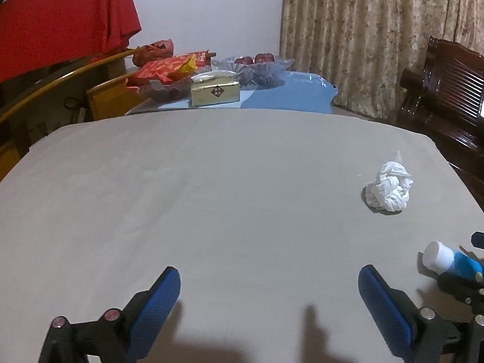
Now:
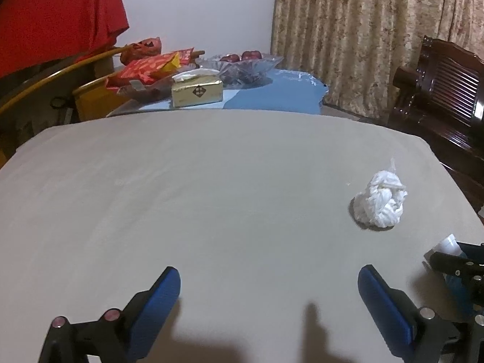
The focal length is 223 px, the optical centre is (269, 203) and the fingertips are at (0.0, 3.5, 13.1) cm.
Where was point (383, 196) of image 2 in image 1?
[391, 183]
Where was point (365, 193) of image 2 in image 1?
[375, 181]
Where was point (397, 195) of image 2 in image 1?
[404, 182]
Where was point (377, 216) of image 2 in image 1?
[386, 200]
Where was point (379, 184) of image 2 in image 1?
[387, 172]
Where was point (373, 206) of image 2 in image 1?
[382, 192]
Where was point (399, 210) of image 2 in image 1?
[405, 196]
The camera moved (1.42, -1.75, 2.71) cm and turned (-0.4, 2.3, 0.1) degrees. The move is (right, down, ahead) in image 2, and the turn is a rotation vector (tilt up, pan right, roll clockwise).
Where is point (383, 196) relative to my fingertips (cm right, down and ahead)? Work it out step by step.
Match in image 1: (391, 183)
Lens distortion: too large to triangulate
Estimated depth ≈ 19.5 cm
Right of the camera ≈ 11.1 cm
Down from the camera ≈ -0.7 cm
From the fingertips = (right, down, depth) − fingertips = (11.1, -0.7, 19.5) − (0.0, 3.5, 13.1) = (11.1, -4.2, 6.4) cm
Between the fingers? no
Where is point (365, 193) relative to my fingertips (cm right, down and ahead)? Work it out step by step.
Match in image 1: (375, 181)
Lens distortion: too large to triangulate
Estimated depth ≈ 20.7 cm
Right of the camera ≈ 9.6 cm
Down from the camera ≈ -1.0 cm
From the fingertips = (right, down, depth) − fingertips = (9.6, -1.0, 20.7) − (0.0, 3.5, 13.1) = (9.6, -4.5, 7.6) cm
Between the fingers? no
